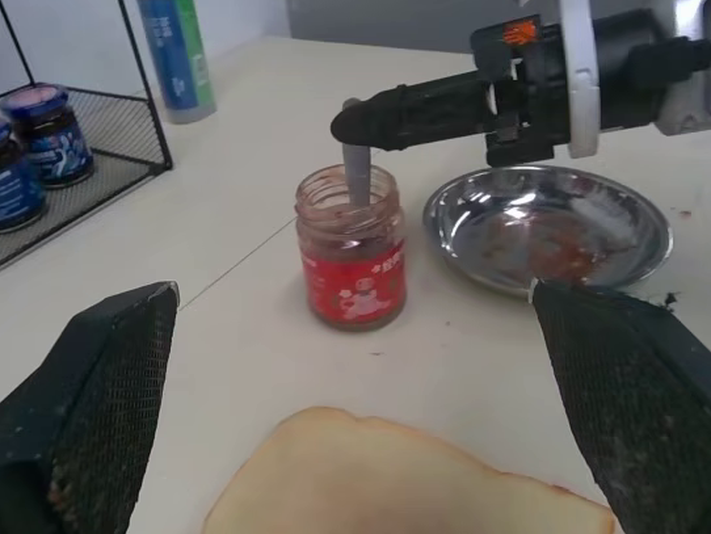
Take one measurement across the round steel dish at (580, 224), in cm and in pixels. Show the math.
Real span ≈ 13.5 cm
Endpoints: (431, 239), (664, 217)
Apparent span = sqrt((664 - 431)^2 + (239 - 217)^2) = 234 px
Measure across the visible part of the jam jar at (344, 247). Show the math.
Real span ≈ 5.3 cm
Endpoints: (301, 249), (403, 246)
Apparent span = sqrt((403 - 301)^2 + (249 - 246)^2) = 102 px
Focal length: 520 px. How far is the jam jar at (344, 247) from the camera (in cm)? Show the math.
Depth = focal length * real span / apparent span = 520 * 5.3 / 102 = 27.0 cm
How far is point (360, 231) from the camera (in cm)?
24.8
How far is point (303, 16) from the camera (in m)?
0.888
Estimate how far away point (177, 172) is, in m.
0.486
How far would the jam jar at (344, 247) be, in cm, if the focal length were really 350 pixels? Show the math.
Depth = focal length * real span / apparent span = 350 * 5.3 / 102 = 18.2 cm
